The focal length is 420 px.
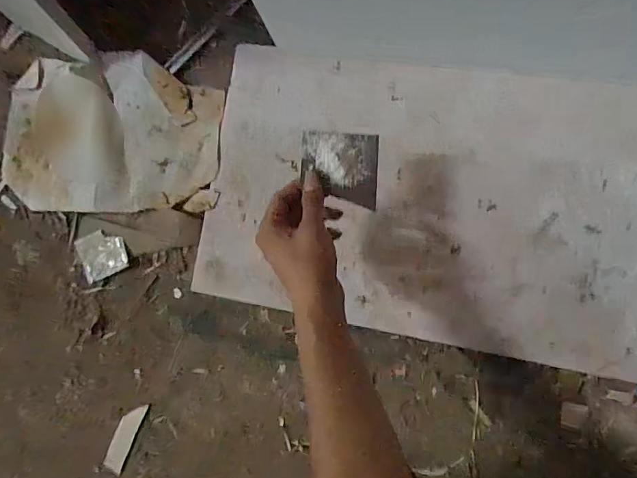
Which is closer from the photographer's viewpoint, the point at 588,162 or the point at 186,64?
the point at 588,162

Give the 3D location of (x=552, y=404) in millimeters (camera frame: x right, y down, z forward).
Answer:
(259, 183, 434)

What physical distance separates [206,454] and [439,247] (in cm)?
39.9

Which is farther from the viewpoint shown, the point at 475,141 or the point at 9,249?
the point at 9,249

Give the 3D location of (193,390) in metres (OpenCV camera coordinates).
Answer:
(-0.161, 0.198, 0.580)

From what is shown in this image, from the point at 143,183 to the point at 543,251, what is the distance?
501 millimetres

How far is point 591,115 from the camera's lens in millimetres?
428

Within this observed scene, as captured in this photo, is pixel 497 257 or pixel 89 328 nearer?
pixel 497 257

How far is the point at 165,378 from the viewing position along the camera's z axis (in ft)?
1.891

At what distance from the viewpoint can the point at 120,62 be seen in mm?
597

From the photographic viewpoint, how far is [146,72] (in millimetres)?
584

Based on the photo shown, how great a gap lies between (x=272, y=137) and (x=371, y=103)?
0.421 ft

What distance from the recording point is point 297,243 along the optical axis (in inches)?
14.26

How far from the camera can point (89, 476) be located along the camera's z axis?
583 millimetres

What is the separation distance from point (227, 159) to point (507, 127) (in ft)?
1.123

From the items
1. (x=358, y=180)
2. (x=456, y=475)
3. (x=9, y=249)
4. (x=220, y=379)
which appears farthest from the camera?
(x=9, y=249)

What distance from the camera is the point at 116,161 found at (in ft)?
1.930

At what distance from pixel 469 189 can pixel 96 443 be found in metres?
0.573

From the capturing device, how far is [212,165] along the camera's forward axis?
1.818 ft

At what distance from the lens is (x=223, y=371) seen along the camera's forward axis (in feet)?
1.900

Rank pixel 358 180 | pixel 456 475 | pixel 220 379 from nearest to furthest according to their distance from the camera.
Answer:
pixel 358 180 < pixel 456 475 < pixel 220 379

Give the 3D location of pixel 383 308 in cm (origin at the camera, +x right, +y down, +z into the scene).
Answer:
(7.6, 8.1, 48.1)

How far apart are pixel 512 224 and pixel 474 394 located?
19.8 centimetres
